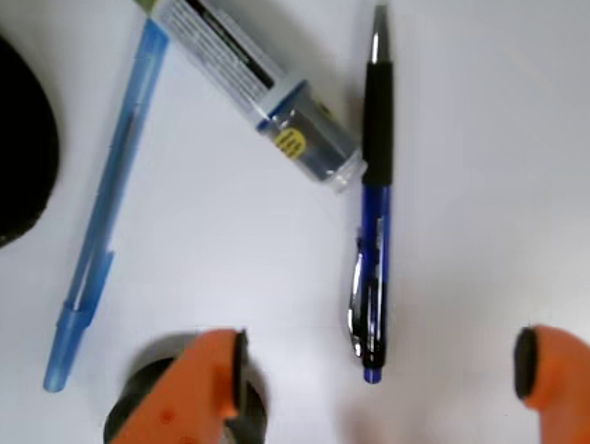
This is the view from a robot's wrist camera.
<question>Is the spot at pixel (x=377, y=355) or the spot at pixel (x=147, y=39) the nearer one?</question>
<answer>spot at pixel (x=147, y=39)</answer>
<question>At what distance from the camera does the dark blue pen near (x=375, y=194) appear in centimetres? A rough figure will do. Digits only.</question>
<answer>16</answer>
<question>Estimate how far from the lens the spot at pixel (x=240, y=165) is. I need it in centimetres. A rough figure will do. Digits only.</question>
<answer>17</answer>
<question>what is distance of the spot at pixel (x=484, y=35) to the camera
I need it in centimetres. A rough figure will do. Digits only.</question>
<answer>15</answer>
<question>Depth check: which is nearer the camera, the spot at pixel (x=279, y=207) or the spot at pixel (x=275, y=49)?</question>
<answer>spot at pixel (x=275, y=49)</answer>
